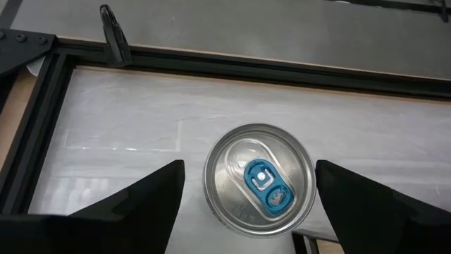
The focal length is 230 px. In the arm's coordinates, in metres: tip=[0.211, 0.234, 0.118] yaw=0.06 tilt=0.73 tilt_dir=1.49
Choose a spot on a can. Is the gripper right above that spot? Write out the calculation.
Can: pixel (261, 180)
Going straight down, the gripper lands at: (248, 169)
Offset right in the picture ≈ 0.004 m
Offset up in the picture ≈ -0.006 m
Picture right, in the arm's axes = (cos(yaw), sin(yaw)) = (cos(0.06), sin(0.06)) = (0.998, 0.060)
Picture up, in the arm's axes = (-sin(yaw), cos(yaw)) = (-0.060, 0.998)
Move = offset right · picture right + offset up · picture up = 0.004 · (0.998, 0.060) + (-0.006) · (-0.060, 0.998) = (0.004, -0.006) m
New position = tip + move = (0.211, 0.234) + (0.004, -0.006) = (0.215, 0.228) m
Length of the move = √(0.004² + (-0.006)²) = 0.007 m
Lined up (within 0.02 m)? 0.007 < 0.02, so yes
